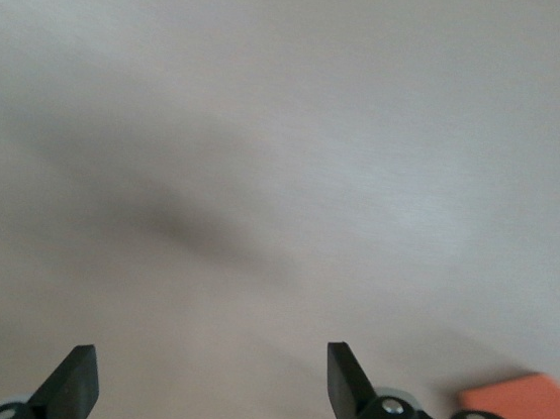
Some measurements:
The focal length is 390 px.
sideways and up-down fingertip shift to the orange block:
21.1cm right, 8.5cm down
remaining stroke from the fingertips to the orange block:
9.3cm
